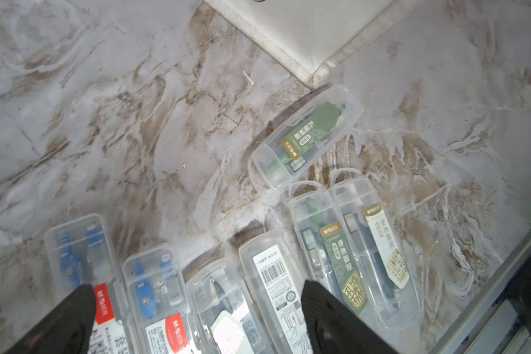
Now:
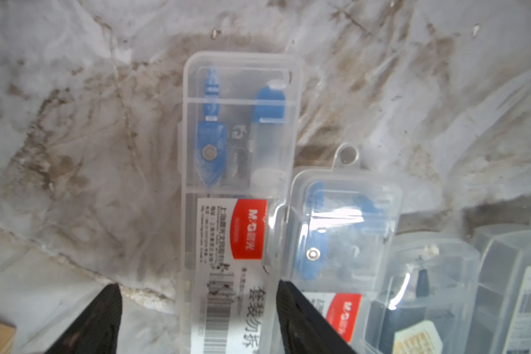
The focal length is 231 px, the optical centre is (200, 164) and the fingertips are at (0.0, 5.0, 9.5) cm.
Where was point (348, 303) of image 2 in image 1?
[175, 321]
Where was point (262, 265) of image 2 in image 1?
[116, 321]
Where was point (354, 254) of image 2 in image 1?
[165, 291]
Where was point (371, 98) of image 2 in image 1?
[152, 209]
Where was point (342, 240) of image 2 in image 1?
[155, 286]
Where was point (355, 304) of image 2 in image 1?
[179, 320]
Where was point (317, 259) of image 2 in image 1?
[148, 303]
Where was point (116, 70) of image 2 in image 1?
[14, 248]
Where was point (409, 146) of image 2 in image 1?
[182, 222]
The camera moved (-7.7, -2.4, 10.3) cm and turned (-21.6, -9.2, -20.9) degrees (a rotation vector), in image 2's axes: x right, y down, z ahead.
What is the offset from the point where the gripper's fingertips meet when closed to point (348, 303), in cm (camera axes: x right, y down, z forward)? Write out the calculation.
Match in image 1: (175, 321)
Lens distortion: small
Without the rotation = (175, 321) rotated by (21.6, 9.2, 20.9) degrees = (181, 206)
Disparity in x = 181 - 348 = -167 px
Pixels from centre = 181 - 200 = -19 px
Depth = (focal length × move right - pixels from centre × move ahead) / disparity = (231 × (-7.7) - (-19) × 10.3) / (-167) = (-1778.7 - (-195.7)) / (-167) = -1583 / (-167) = 9.5 cm
Right of the camera ≈ 6.1 cm
Down from the camera ≈ 5.3 cm
Offset = (right, down, depth) - fingertips = (6.1, 5.3, 9.5) - (0.0, 5.0, 9.5) = (6.1, 0.3, 0.0) cm
If I closed now, would that point be between the fingertips? no
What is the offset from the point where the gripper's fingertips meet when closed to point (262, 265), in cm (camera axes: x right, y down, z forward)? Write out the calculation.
Match in image 1: (116, 321)
Lens distortion: small
Without the rotation = (116, 321) rotated by (21.6, 9.2, 20.9) degrees = (137, 187)
Disparity in x = 137 - 262 = -125 px
Pixels from centre = 137 - 200 = -63 px
Depth = (focal length × move right - pixels from centre × move ahead) / disparity = (231 × (-7.7) - (-63) × 10.3) / (-125) = (-1778.7 - (-648.9)) / (-125) = -1129.8 / (-125) = 9.0 cm
Right of the camera ≈ 2.4 cm
Down from the camera ≈ 3.7 cm
Offset = (right, down, depth) - fingertips = (2.4, 3.7, 9.0) - (0.0, 5.0, 9.5) = (2.4, -1.3, -0.5) cm
If I closed now, would that point be between the fingertips? maybe
